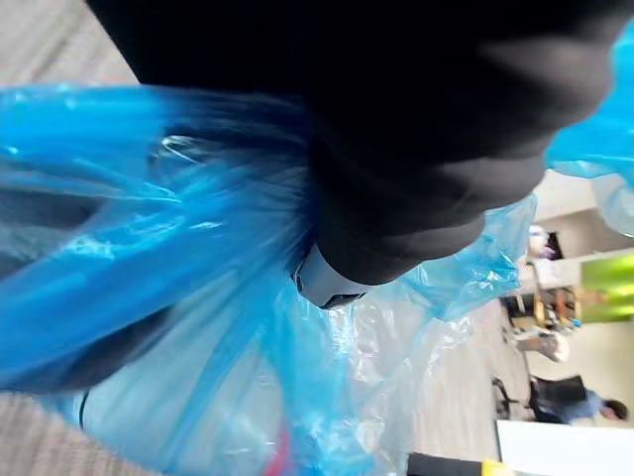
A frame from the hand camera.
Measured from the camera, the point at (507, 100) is 10.1 centimetres away.
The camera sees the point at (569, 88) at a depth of 11.4 centimetres.
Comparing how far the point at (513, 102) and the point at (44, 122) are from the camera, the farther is the point at (44, 122).
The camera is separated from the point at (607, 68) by 10.6 centimetres.
